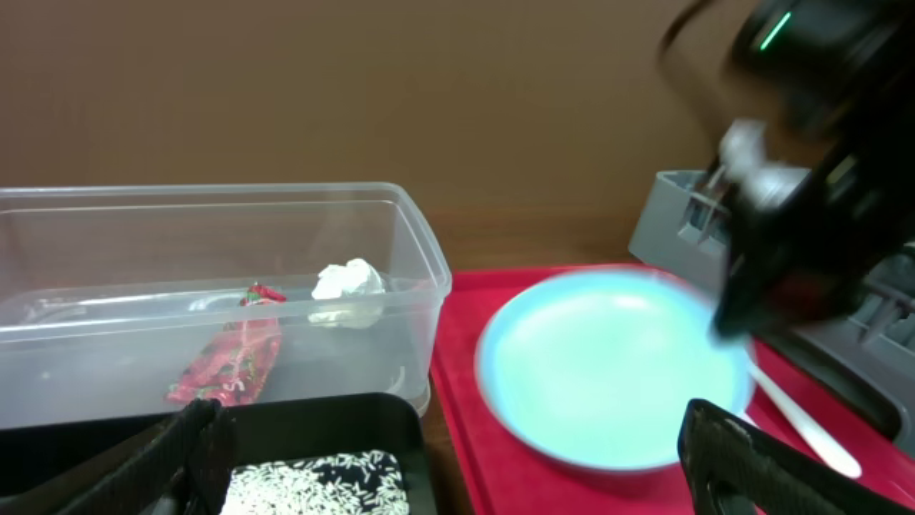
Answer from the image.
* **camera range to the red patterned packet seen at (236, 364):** 25.2 centimeters
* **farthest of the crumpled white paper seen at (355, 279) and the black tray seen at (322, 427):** the crumpled white paper
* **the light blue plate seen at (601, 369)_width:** 20.9 centimeters
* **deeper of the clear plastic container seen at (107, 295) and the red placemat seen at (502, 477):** the clear plastic container
